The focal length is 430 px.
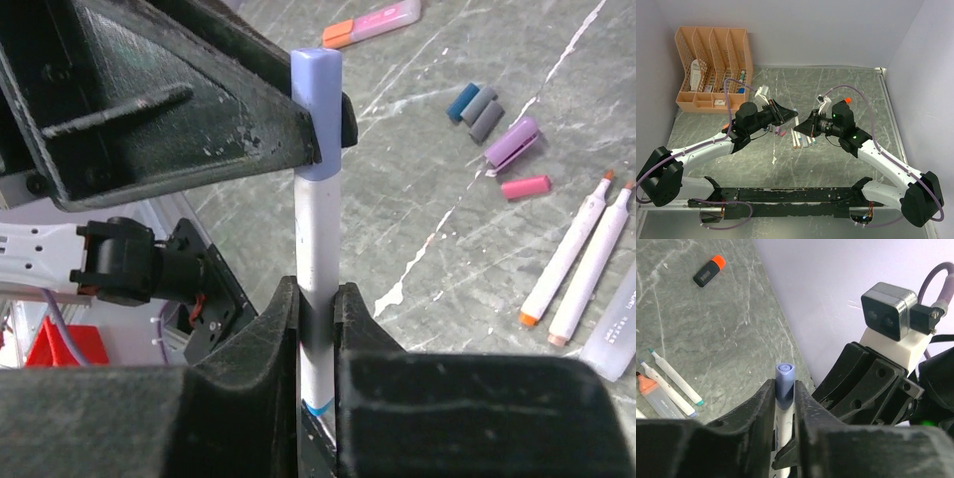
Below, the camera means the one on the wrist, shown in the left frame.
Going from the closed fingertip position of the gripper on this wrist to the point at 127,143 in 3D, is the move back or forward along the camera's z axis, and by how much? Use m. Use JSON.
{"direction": "back", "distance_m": 0.020}

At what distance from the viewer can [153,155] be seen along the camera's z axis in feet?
0.412

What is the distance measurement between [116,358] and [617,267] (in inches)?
26.62

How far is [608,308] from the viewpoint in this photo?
0.245 metres

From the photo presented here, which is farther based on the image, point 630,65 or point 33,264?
point 33,264

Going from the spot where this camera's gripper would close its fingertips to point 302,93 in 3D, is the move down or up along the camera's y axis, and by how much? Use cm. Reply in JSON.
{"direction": "up", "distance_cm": 5.2}

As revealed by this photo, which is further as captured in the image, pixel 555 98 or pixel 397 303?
pixel 397 303

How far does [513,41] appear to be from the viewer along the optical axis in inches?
13.06

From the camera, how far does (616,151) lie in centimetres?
26.5

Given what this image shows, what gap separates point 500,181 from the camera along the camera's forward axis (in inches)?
12.43

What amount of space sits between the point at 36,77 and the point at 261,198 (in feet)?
1.297

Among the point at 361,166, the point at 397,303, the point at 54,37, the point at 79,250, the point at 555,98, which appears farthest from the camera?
the point at 79,250

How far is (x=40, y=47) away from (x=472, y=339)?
293mm

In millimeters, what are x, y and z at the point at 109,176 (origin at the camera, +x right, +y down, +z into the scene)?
(-64, -19, 136)

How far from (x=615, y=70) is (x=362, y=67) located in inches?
9.29

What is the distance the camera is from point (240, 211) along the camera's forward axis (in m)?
0.542

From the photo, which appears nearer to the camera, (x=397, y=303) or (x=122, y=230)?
(x=397, y=303)

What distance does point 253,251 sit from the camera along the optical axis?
0.508 metres

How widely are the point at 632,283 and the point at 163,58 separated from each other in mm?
264

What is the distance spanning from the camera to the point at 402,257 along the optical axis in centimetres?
36.3

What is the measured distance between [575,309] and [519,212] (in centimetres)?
7.8

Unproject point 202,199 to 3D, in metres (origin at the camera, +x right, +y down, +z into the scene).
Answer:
(-0.161, -0.055, 0.612)

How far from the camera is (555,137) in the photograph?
295 mm

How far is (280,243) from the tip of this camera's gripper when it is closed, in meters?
0.332

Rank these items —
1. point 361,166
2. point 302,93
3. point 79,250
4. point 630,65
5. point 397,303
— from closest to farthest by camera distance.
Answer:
point 302,93
point 630,65
point 397,303
point 361,166
point 79,250

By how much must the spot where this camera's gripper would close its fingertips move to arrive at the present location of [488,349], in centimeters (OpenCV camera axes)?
(11.8, 6.0, 14.9)

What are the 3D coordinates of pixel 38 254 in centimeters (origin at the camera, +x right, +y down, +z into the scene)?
(-26.6, 1.5, 42.4)
